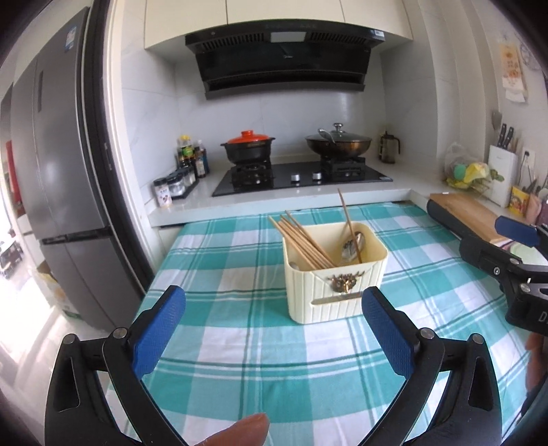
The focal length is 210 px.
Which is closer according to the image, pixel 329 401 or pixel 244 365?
pixel 329 401

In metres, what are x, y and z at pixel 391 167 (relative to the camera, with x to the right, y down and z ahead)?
(0.654, -0.329, 0.998)

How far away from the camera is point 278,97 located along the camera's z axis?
1.036m

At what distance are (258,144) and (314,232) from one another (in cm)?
59.4

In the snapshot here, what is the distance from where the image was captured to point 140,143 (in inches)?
26.12

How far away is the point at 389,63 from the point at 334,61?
15.46 inches

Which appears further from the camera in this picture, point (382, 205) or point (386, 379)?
point (382, 205)

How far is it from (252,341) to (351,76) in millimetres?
1244

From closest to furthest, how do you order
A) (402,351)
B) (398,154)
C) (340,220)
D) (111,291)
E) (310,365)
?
(402,351) < (310,365) < (340,220) < (111,291) < (398,154)

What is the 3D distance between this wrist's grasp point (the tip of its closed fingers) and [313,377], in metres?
0.227

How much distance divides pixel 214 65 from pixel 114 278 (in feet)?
3.703

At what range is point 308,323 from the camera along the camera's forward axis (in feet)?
1.113

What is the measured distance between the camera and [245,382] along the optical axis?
251mm

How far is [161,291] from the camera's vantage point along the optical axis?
1.422 ft

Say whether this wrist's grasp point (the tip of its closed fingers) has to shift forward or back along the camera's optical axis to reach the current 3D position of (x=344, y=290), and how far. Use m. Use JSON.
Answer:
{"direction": "forward", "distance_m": 0.166}

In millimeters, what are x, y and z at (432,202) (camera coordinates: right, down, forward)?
(547, -83, 571)

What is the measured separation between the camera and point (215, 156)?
1171 millimetres

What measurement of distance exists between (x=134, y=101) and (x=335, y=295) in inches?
35.32

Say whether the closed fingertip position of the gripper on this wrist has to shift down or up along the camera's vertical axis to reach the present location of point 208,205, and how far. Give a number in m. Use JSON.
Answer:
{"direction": "up", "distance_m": 0.112}

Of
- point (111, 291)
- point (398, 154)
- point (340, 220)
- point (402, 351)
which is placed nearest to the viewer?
point (402, 351)

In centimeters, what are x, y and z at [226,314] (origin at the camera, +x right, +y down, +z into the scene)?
(-8.6, 16.5, 37.1)

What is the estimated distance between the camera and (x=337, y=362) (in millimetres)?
265

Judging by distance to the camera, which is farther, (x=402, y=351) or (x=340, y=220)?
(x=340, y=220)

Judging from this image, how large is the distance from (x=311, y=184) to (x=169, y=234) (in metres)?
0.587

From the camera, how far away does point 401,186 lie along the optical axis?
0.719 m

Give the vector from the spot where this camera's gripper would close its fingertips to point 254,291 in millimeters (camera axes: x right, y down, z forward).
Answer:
(-36, 97, 293)

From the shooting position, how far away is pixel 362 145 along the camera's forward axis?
815 millimetres
